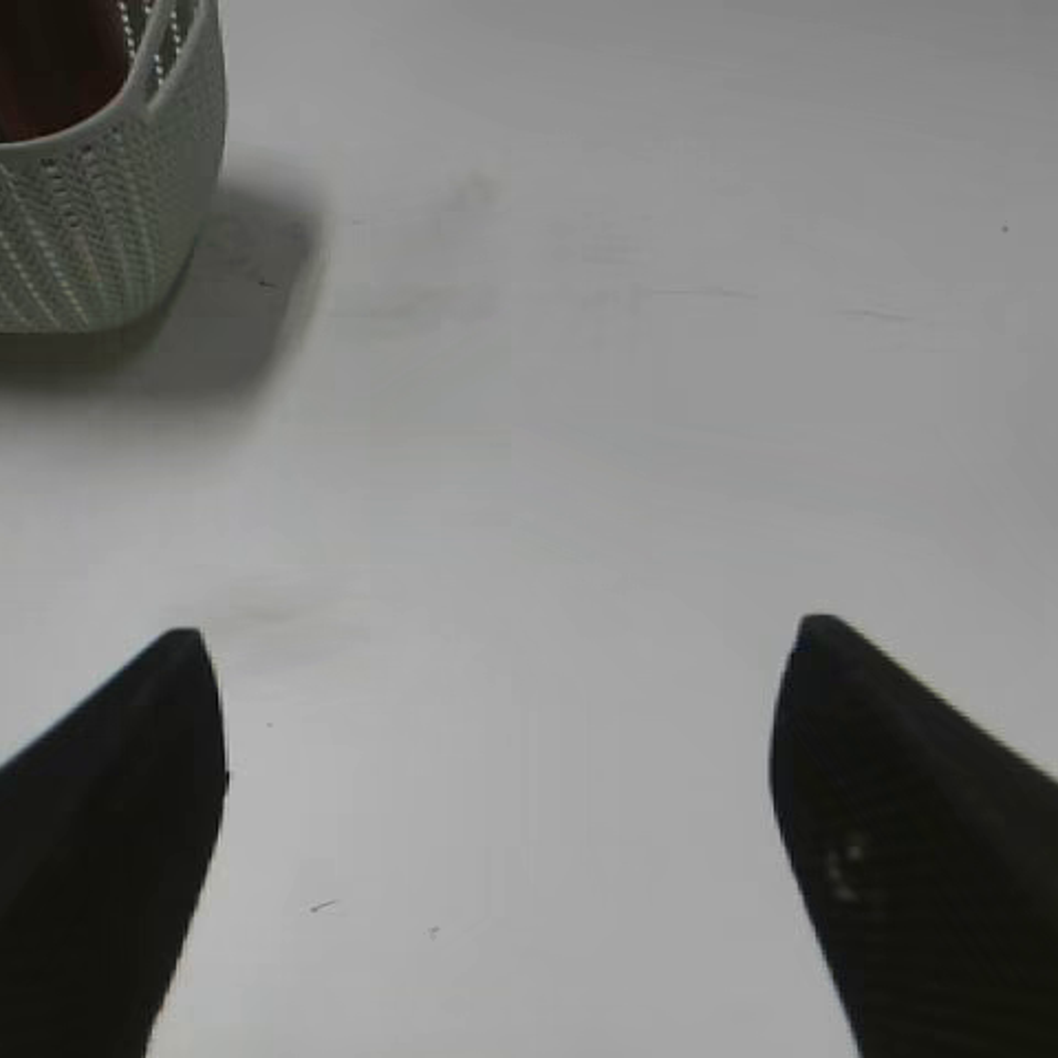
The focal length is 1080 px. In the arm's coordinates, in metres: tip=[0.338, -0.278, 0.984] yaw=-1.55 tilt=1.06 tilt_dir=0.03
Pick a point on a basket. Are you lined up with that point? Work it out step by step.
Basket: at (27, 210)
Where the gripper would land if it went straight down: (499, 1048)
Gap right in the image ≈ -0.138 m
Gap up in the image ≈ 0.209 m
Image right, in the arm's axes = (cos(yaw), sin(yaw)) = (cos(-1.55), sin(-1.55)) = (0.021, -1.000)
Image up, in the arm's axes = (-sin(yaw), cos(yaw)) = (1.000, 0.021)
Move = gap right × image right + gap up × image up = -0.138 × (0.021, -1.000) + 0.209 × (1.000, 0.021) = (0.206, 0.142) m
Target = tip + move = (0.338, -0.278) + (0.206, 0.142) = (0.544, -0.136) m
Length of the move = √(0.206² + 0.142²) = 0.250 m
Lined up (within 0.02 m)? 0.250 ≥ 0.02, so no
